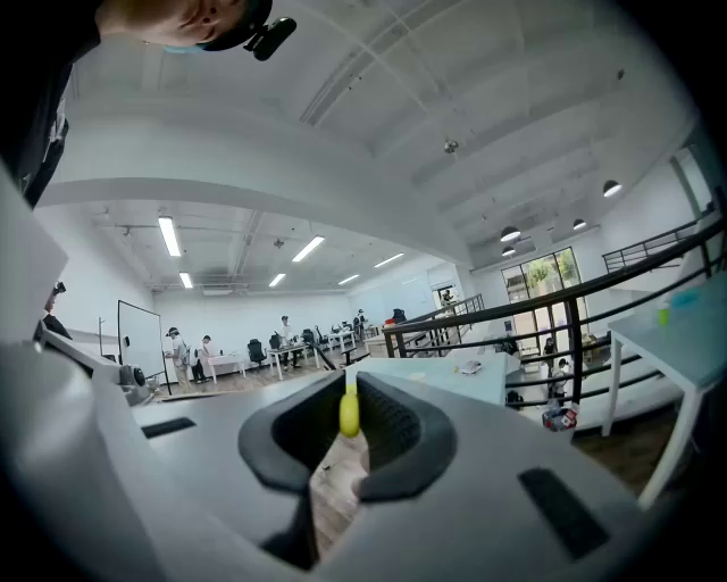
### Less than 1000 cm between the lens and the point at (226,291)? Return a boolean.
True

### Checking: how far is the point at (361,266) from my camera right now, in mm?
Depth: 6582 mm.

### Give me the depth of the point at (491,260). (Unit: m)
About 5.186 m from the camera.

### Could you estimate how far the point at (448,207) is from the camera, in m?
Somewhere near 4.076 m.

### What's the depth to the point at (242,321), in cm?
It's roughly 537.2 cm from the lens.

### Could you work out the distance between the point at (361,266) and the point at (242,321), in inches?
My estimate is 189.7 in.

